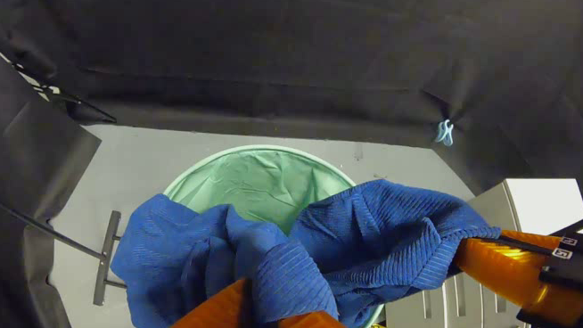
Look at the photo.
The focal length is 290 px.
From where the picture was taken, the point at (218, 134) is about 34.5 inches away.
Taking depth into account, the point at (455, 315) and the point at (185, 66) are 36.6 inches apart.
From where the picture was taken, the point at (455, 315) is about 18.9 inches away.
The estimated depth of the point at (45, 56) from the camera is 18.0 inches.
